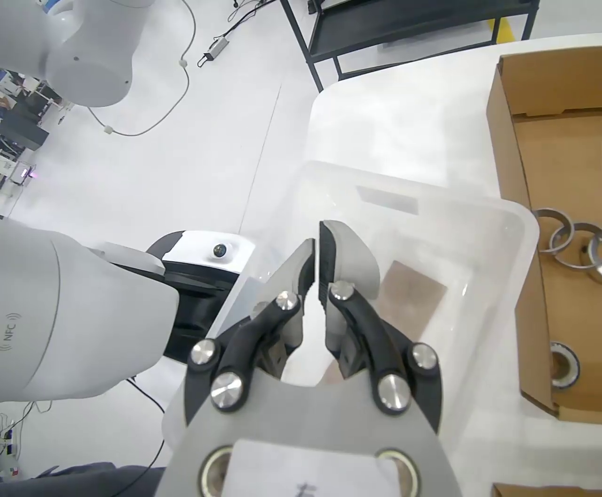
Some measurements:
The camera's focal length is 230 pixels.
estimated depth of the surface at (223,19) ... 2.448 metres.
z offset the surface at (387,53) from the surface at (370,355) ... 1.271 metres.
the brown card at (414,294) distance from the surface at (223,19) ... 3.532 metres.
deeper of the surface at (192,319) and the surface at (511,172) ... The surface at (192,319).
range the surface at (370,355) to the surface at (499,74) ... 0.312 metres.
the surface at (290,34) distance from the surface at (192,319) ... 2.367 metres.
